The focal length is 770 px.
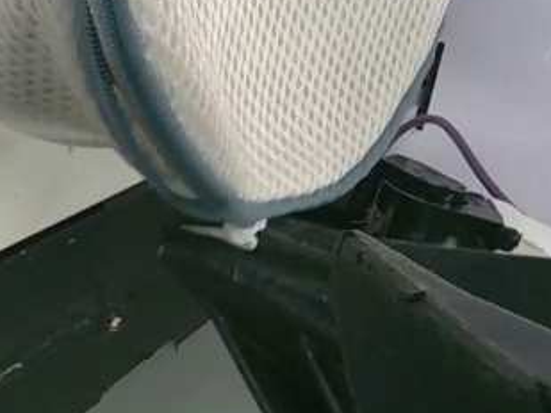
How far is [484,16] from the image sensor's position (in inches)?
29.59

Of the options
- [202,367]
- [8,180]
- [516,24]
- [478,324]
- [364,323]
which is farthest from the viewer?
[516,24]

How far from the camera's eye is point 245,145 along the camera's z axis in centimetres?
17.5

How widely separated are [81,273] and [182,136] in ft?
0.815

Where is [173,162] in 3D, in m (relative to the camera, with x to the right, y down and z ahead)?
(-0.022, -0.009, 0.162)

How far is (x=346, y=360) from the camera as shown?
14.3 cm

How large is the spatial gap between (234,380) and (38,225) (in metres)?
0.339

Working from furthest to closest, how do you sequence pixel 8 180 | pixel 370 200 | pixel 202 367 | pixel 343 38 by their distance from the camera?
pixel 202 367
pixel 370 200
pixel 8 180
pixel 343 38

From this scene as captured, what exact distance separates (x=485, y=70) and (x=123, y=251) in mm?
474

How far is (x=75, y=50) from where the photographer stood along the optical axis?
145 mm

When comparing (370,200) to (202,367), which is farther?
(202,367)

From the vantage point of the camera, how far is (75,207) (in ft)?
1.198

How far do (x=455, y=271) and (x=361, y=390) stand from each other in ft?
0.261

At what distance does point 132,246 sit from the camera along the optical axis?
0.422 metres

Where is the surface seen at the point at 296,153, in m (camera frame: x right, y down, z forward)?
(0.005, -0.013, 0.193)

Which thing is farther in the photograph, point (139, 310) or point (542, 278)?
point (139, 310)

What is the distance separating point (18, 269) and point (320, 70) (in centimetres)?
20.6

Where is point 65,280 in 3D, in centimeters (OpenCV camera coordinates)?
(-10.5, 3.7, 37.8)

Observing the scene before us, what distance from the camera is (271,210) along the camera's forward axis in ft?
0.624

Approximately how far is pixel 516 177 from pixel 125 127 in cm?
68.8

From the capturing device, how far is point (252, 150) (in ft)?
0.585

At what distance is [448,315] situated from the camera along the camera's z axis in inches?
4.07
